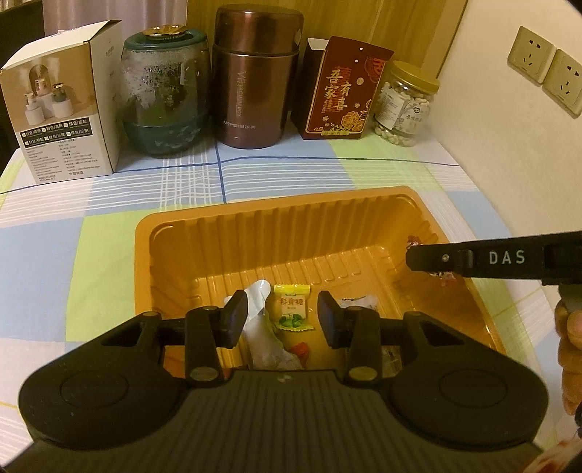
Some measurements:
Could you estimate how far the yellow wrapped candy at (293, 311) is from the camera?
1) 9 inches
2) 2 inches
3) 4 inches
1) 9 inches
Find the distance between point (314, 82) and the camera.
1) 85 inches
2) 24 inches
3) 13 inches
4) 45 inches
3) 13 inches
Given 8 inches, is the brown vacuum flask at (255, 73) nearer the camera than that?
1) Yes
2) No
2) No
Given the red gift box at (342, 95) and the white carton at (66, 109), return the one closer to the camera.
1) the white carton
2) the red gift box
1) the white carton
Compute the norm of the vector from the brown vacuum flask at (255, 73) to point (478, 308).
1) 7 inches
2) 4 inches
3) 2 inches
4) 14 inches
4) 14 inches
